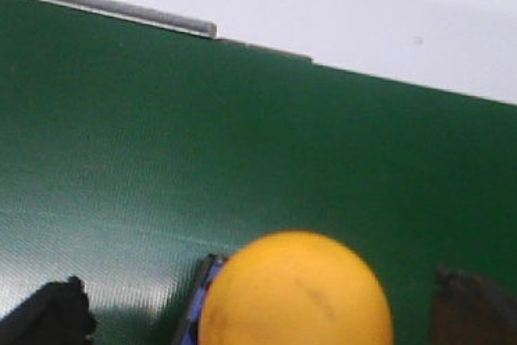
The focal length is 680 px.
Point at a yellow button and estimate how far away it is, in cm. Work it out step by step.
Pixel: (296, 334)
Edges: (199, 336), (392, 336)
Apparent size = 392 − 199 = 193 px
Physical size ≈ 4.0 cm
Distance from the camera = focal length × physical size / apparent size = 680 × 4.0 / 193 = 14.1 cm
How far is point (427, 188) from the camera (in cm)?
22.1
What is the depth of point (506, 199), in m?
0.225
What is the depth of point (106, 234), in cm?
19.9
